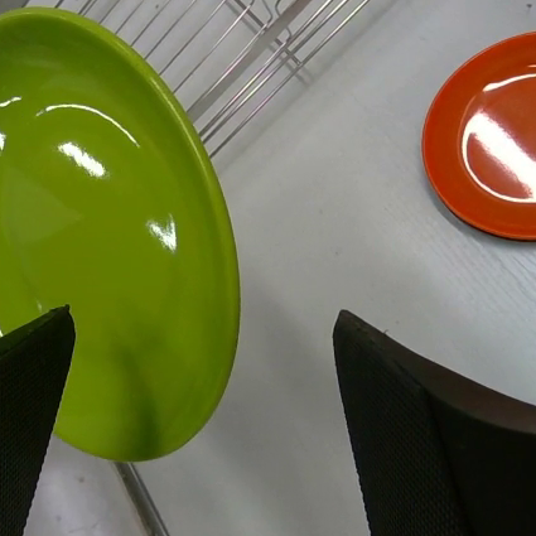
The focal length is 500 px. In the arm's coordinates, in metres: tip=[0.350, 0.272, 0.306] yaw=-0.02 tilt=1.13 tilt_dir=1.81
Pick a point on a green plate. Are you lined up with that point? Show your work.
Green plate: at (76, 191)
Going straight down, the gripper lands at: (205, 320)
Gap right in the image ~ -0.053 m
Gap up in the image ~ 0.048 m
Image right, in the arm's axes = (cos(yaw), sin(yaw)) = (cos(-0.02), sin(-0.02)) = (1.000, -0.020)
Image up, in the arm's axes = (-sin(yaw), cos(yaw)) = (0.020, 1.000)
Move = gap right * image right + gap up * image up = -0.053 * (1.000, -0.020) + 0.048 * (0.020, 1.000) = (-0.052, 0.049) m
New position = tip + move = (0.350, 0.272) + (-0.052, 0.049) = (0.298, 0.321) m
Length of the move = sqrt((-0.052)**2 + 0.049**2) = 0.071 m
Lined up (within 0.02 m)? 0.071 >= 0.02, so no
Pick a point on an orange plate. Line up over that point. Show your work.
Orange plate: at (524, 144)
Going straight down, the gripper lands at: (205, 320)
Gap right in the image ~ 0.109 m
Gap up in the image ~ 0.142 m
Image right, in the arm's axes = (cos(yaw), sin(yaw)) = (cos(-0.02), sin(-0.02)) = (1.000, -0.020)
Image up, in the arm's axes = (-sin(yaw), cos(yaw)) = (0.020, 1.000)
Move = gap right * image right + gap up * image up = 0.109 * (1.000, -0.020) + 0.142 * (0.020, 1.000) = (0.112, 0.140) m
New position = tip + move = (0.350, 0.272) + (0.112, 0.140) = (0.462, 0.412) m
Length of the move = sqrt(0.112**2 + 0.140**2) = 0.179 m
Lined up to begin with (within 0.02 m)? 0.179 >= 0.02, so no
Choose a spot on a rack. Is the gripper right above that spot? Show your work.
Rack: at (230, 27)
Going straight down, the gripper lands at: (205, 320)
Gap right in the image ~ -0.137 m, after correcting for the viewing angle (in raw pixels, the point is right of the landing spot)
Gap up in the image ~ 0.321 m
Image right, in the arm's axes = (cos(yaw), sin(yaw)) = (cos(-0.02), sin(-0.02)) = (1.000, -0.020)
Image up, in the arm's axes = (-sin(yaw), cos(yaw)) = (0.020, 1.000)
Move = gap right * image right + gap up * image up = -0.137 * (1.000, -0.020) + 0.321 * (0.020, 1.000) = (-0.131, 0.324) m
New position = tip + move = (0.350, 0.272) + (-0.131, 0.324) = (0.219, 0.596) m
Length of the move = sqrt((-0.131)**2 + 0.324**2) = 0.349 m
Lined up (within 0.02 m)? 0.349 >= 0.02, so no
